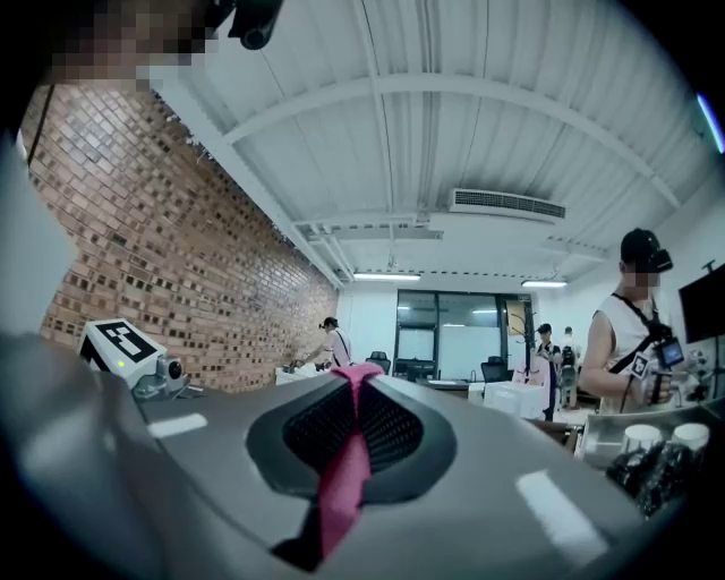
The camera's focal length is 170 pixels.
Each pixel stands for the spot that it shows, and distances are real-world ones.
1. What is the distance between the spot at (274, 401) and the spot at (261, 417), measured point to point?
Around 0.011 m.
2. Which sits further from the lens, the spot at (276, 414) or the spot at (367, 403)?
The spot at (367, 403).
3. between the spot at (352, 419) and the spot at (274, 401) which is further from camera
The spot at (352, 419).
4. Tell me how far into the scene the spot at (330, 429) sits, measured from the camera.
Around 0.075 m.
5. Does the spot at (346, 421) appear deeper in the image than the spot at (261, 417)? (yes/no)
Yes.
